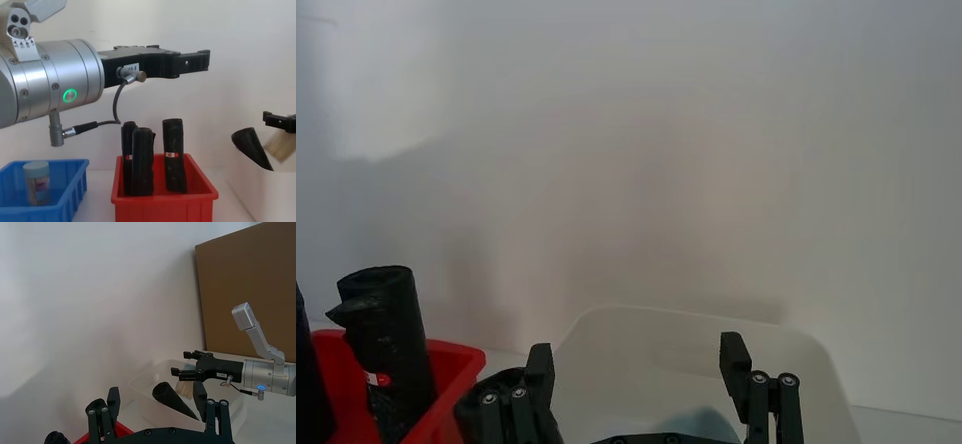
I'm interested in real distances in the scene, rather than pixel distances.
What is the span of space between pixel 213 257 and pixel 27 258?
2.279 ft

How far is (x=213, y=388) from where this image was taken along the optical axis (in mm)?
559

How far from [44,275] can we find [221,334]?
29.60 inches

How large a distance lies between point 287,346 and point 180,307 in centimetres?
44.3

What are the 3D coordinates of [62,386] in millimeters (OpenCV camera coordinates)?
(-233, 152, 488)

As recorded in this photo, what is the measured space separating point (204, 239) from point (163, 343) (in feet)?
1.94

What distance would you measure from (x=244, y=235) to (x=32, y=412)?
2.947 feet

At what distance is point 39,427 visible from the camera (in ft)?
1.48

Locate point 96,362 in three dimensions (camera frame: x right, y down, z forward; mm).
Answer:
(-159, 98, 554)

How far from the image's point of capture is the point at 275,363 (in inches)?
13.50

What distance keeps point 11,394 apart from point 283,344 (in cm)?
88.9

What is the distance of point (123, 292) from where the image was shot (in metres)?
0.61

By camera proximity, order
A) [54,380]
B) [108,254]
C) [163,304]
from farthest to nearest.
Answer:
1. [163,304]
2. [108,254]
3. [54,380]

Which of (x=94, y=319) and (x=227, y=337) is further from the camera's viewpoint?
(x=227, y=337)

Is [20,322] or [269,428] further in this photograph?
[269,428]

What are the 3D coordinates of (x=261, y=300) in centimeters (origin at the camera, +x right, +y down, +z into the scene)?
(44.3, -11.6, 71.1)

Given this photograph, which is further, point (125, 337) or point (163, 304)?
point (163, 304)

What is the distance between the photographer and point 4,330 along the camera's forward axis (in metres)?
0.40

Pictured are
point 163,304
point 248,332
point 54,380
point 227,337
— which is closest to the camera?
point 248,332

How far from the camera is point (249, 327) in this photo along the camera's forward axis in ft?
1.07

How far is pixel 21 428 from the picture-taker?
427mm

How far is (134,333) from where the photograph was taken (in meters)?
0.65

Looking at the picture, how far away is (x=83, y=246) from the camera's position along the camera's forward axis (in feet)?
1.68
